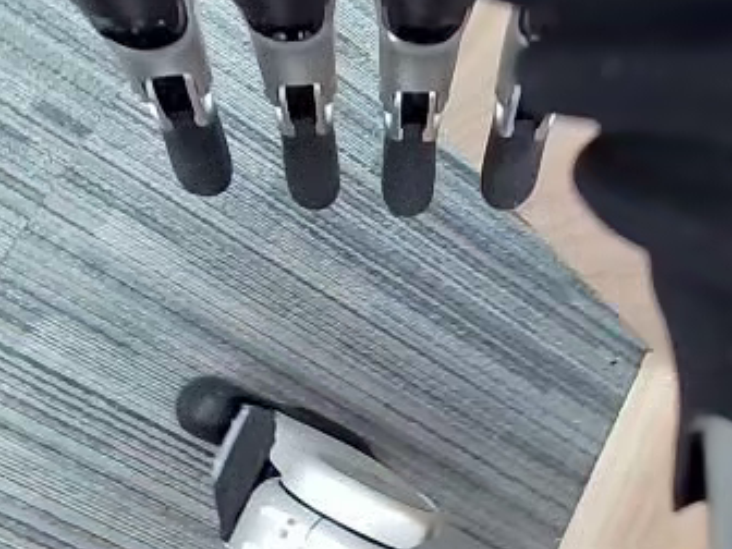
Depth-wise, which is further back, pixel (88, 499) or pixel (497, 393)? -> pixel (497, 393)
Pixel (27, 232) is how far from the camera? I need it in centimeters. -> 58.3 centimeters
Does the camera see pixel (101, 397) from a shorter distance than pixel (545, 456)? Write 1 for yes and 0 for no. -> 1
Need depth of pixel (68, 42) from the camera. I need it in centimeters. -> 61.3 centimeters
